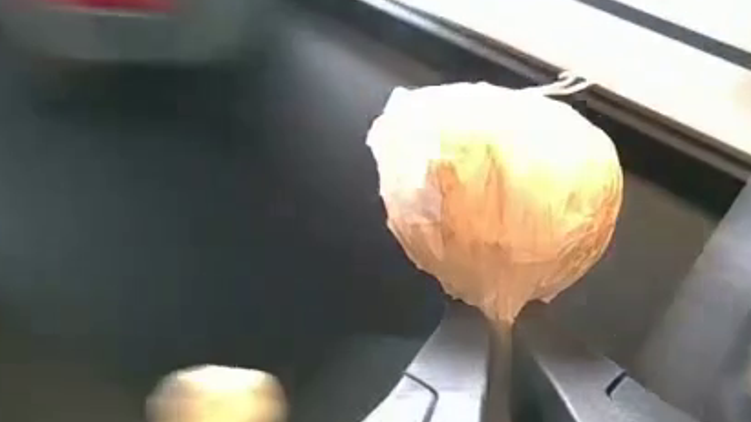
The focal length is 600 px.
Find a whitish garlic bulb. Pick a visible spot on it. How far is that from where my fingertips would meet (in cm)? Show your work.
Where the fingertips would meet: at (508, 328), depth ≈ 10.9 cm
Whitish garlic bulb: at (214, 404), depth ≈ 23.8 cm
Forward = object depth - fingertip depth = 23.8 - 10.9 = 12.9 cm
Right of the fingertips ≈ -10.5 cm
Down from the fingertips ≈ 5.3 cm
Total distance = √(forward² + right² + down²) = √(12.9² + (-10.5)² + 5.3²) = 17.5 cm
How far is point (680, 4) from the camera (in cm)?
184.2
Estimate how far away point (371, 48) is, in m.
0.411
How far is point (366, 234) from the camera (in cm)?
31.5
